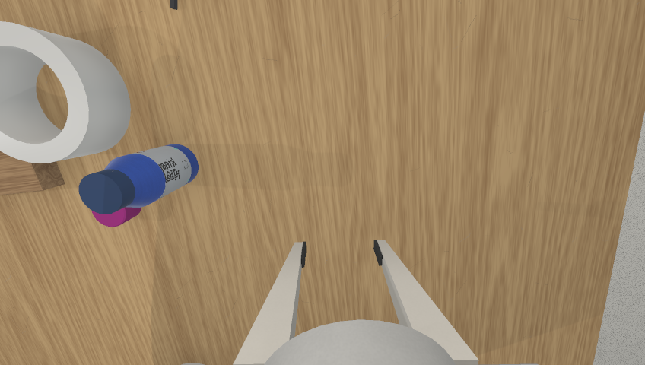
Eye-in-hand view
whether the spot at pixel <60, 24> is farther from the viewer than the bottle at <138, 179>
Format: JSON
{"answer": true}

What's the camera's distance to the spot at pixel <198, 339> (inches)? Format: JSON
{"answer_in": 13.5}

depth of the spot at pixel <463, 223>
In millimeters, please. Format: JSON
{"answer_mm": 289}

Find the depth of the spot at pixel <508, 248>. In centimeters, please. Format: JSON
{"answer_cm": 29.6}

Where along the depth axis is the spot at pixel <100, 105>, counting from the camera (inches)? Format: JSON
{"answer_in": 9.0}

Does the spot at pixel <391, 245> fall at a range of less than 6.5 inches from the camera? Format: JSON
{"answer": false}

